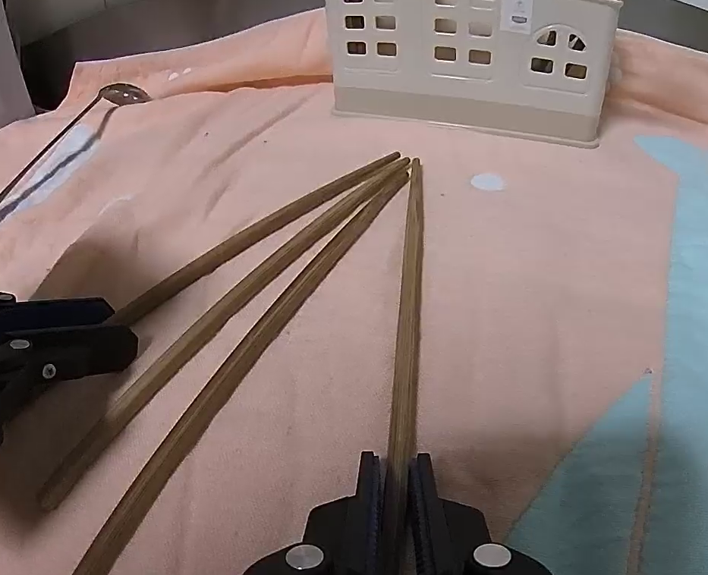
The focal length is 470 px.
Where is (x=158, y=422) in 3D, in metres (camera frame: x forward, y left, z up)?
(0.142, 0.066, -0.043)

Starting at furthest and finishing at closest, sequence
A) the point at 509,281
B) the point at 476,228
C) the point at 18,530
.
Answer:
the point at 476,228, the point at 509,281, the point at 18,530

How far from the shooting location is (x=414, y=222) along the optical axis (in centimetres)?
21.2

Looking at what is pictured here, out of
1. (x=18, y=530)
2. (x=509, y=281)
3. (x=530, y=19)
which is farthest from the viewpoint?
(x=530, y=19)

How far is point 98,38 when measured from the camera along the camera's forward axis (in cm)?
43.9

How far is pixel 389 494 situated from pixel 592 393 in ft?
0.245

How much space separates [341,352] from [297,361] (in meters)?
0.015

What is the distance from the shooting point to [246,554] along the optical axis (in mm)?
107

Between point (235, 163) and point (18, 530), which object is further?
point (235, 163)

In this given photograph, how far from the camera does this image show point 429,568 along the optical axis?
0.233 feet

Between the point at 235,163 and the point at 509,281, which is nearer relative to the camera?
the point at 509,281

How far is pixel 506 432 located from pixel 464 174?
162 millimetres

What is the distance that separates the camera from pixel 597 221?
0.691ft

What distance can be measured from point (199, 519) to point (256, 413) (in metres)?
0.039

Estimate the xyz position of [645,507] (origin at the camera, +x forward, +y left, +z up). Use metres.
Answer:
(0.103, -0.083, -0.061)

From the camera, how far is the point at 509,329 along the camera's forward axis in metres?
0.160

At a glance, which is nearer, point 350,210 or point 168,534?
point 168,534

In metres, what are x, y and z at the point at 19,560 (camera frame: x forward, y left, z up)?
(0.102, 0.111, -0.081)

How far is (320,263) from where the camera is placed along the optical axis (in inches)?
7.61

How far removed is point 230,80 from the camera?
15.62 inches

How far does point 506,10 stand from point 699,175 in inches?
6.81

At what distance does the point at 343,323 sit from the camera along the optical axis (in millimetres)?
168

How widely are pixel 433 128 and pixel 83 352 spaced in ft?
0.816
